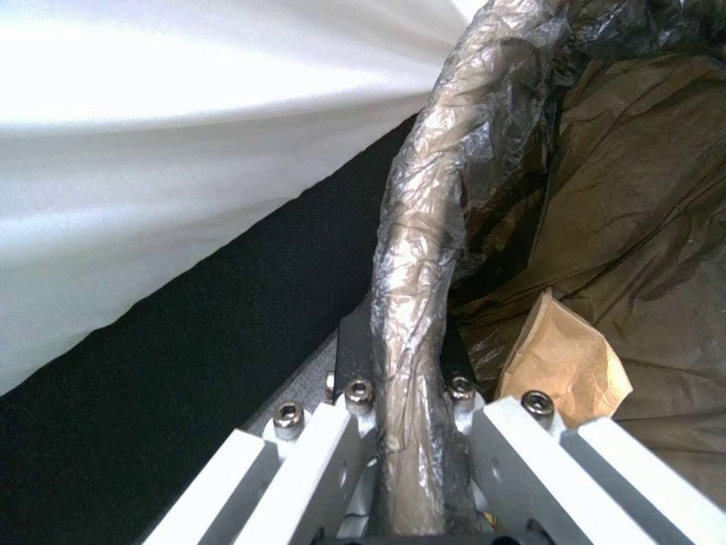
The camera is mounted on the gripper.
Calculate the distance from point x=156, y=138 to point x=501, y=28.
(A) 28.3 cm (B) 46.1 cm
A
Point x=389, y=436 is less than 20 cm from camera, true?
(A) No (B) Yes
B
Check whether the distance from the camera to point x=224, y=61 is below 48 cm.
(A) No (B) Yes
B
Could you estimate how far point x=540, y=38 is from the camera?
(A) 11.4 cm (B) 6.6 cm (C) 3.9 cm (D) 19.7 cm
A
